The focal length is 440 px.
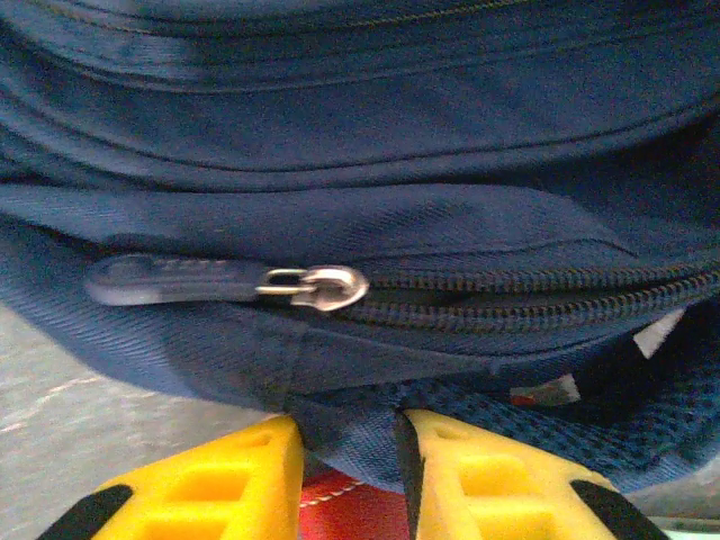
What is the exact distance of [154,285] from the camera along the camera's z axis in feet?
0.273

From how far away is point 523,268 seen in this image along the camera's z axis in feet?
0.304

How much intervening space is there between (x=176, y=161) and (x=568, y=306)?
8.7cm

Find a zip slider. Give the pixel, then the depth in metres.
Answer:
(327, 287), 0.089 metres

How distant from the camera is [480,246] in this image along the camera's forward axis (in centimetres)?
9.4

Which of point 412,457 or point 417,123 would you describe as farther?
point 417,123

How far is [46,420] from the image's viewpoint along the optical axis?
107 mm

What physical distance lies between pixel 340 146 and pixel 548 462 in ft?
0.234

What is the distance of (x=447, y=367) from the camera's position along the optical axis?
0.093 metres

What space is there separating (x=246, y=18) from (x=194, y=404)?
0.302ft

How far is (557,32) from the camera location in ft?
0.333

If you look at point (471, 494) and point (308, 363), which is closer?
point (471, 494)

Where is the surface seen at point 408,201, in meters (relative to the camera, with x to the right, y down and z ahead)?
(0.011, -0.014, 0.092)

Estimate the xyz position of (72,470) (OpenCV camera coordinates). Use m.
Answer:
(-0.068, 0.048, 0.106)

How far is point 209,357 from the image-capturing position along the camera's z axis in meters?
0.087

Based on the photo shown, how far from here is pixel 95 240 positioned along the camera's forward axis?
9.0 cm

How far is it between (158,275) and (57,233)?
1.09 inches
